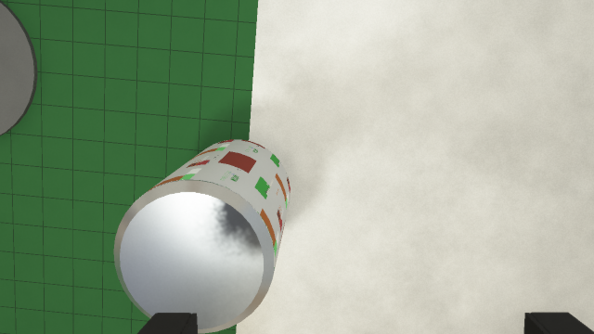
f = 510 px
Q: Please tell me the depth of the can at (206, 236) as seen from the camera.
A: 20.1 centimetres
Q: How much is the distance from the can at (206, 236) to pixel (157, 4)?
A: 16.7 centimetres
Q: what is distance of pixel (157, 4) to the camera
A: 30.3 centimetres
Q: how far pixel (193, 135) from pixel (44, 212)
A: 11.2 centimetres
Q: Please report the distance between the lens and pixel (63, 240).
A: 33.5 centimetres
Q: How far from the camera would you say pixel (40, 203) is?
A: 33.1 centimetres
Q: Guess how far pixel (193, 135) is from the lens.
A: 31.8 centimetres
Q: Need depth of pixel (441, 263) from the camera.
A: 32.7 centimetres
